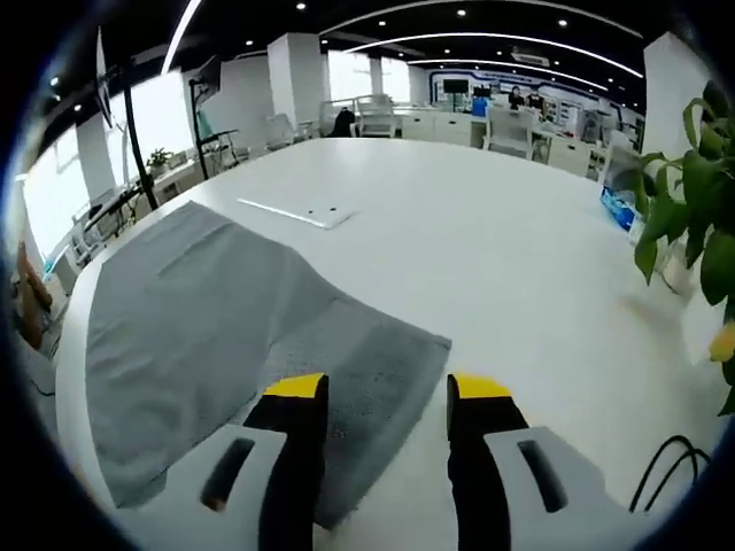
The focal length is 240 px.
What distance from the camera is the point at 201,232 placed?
0.336 meters

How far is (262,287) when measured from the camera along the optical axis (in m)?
0.216

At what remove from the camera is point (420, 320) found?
0.580 feet

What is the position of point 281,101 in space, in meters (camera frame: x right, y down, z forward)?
(-1.772, -3.033, 3.372)

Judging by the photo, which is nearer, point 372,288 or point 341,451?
point 341,451

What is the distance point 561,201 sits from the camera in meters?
0.347

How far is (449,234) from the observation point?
0.875ft

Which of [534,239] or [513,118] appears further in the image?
[513,118]

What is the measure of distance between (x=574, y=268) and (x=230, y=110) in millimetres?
5199

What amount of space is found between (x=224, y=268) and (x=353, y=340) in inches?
7.51

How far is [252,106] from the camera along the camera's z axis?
3.489 m

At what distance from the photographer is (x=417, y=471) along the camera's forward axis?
9.4cm

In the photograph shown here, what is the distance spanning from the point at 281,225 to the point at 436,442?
310 millimetres

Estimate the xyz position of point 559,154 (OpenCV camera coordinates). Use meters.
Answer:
(1.622, -1.040, 1.572)

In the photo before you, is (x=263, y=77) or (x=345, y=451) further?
(x=263, y=77)

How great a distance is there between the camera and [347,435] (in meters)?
0.113

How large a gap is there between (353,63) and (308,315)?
258.02 inches

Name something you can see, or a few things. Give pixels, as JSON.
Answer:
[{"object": "leafy plant", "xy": [689, 195]}]
